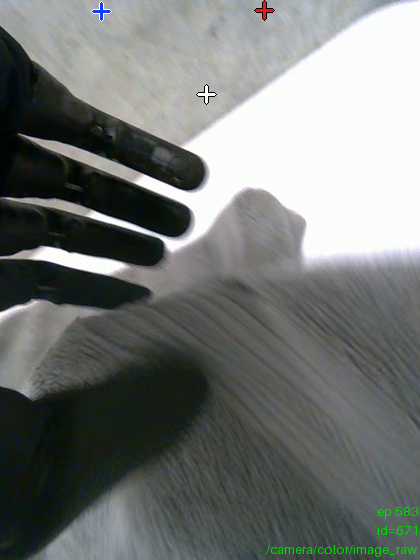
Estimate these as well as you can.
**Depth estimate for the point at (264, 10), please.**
48.4 centimeters

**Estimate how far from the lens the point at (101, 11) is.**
44.0 centimeters

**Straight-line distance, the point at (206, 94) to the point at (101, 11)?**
17.1 centimeters

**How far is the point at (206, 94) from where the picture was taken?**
52.5 centimeters

